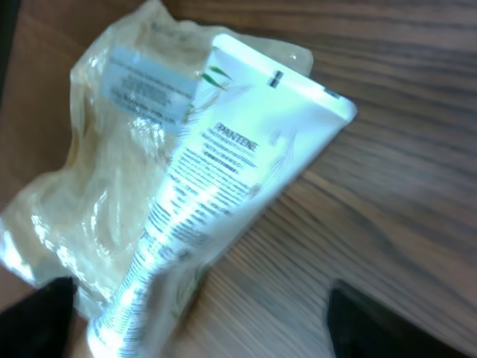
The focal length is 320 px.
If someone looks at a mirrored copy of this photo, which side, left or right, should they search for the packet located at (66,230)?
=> Right
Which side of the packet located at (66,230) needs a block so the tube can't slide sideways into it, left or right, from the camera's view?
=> Right
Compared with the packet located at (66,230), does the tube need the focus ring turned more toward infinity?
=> No
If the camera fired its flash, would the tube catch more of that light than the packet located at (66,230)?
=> Yes
